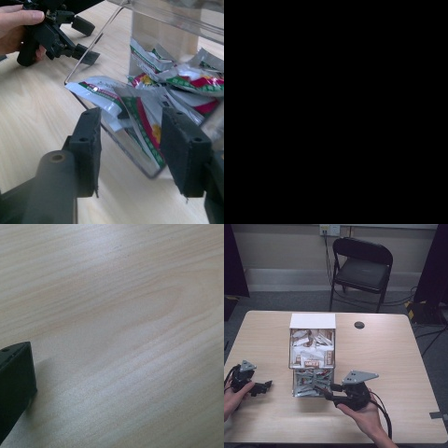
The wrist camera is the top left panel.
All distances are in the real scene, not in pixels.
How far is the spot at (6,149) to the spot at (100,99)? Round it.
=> ~7 in
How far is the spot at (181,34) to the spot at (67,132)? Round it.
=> ~8 in
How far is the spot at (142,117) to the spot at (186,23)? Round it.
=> ~3 in
